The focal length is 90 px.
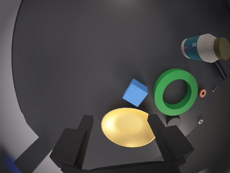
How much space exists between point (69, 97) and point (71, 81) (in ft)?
0.21

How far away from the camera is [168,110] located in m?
0.20

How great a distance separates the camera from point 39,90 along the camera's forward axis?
1.166 feet

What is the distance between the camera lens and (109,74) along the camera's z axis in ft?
0.76

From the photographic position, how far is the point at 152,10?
0.15 meters

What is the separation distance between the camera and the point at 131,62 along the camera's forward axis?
206 mm

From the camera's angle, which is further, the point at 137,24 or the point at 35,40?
the point at 35,40

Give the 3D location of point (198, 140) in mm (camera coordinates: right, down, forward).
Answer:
(1603, 1042, 1056)

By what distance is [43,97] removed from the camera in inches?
14.16

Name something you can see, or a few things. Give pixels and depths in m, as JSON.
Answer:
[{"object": "gear", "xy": [203, 93], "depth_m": 0.171}, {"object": "bolt", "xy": [213, 91], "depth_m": 0.156}, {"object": "cylinder", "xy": [173, 120], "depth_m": 0.202}, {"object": "block", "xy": [135, 93], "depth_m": 0.187}, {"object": "nut", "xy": [200, 120], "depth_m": 0.191}, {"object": "bottle", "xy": [206, 48], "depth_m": 0.080}]

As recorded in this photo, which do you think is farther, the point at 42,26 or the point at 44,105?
the point at 44,105

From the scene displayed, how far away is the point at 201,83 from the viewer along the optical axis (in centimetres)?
16.9

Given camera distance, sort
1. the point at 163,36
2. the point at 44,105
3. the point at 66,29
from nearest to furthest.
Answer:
the point at 163,36, the point at 66,29, the point at 44,105

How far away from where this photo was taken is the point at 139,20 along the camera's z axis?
0.548ft

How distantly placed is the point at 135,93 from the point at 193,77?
0.460ft

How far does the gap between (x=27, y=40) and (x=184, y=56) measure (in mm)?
640

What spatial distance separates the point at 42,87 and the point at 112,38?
37.0cm

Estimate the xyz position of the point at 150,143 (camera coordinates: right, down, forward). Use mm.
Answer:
(130, 208, 278)
